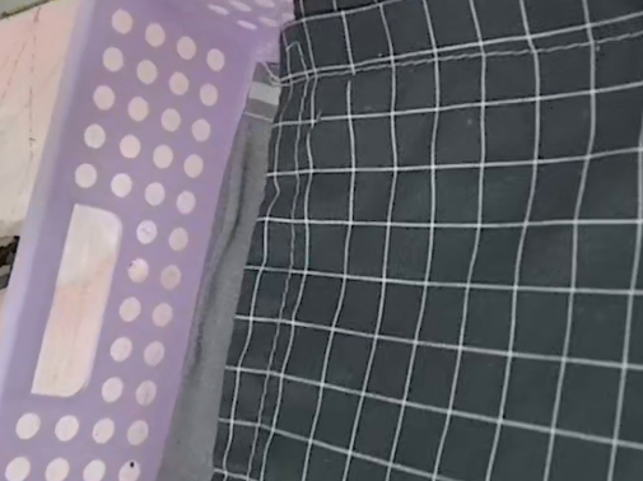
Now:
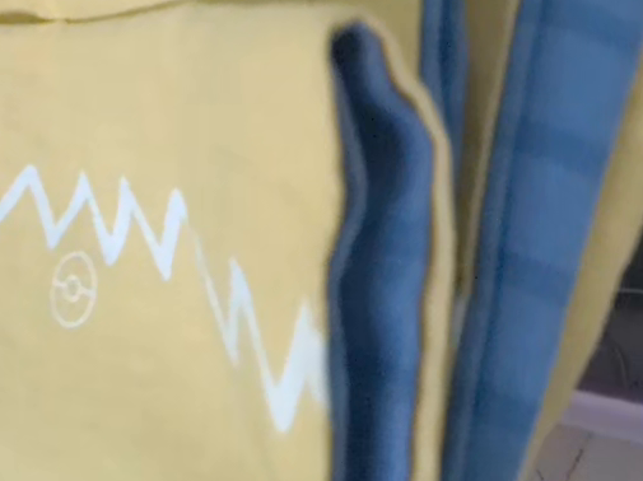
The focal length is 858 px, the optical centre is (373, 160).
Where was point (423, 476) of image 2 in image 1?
moved
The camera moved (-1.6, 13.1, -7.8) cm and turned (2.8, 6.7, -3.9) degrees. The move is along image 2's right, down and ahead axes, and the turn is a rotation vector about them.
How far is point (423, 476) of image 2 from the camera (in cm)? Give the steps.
Same point in image 1: it moved, so can't triangulate
Depth by eye ≈ 8.3 cm
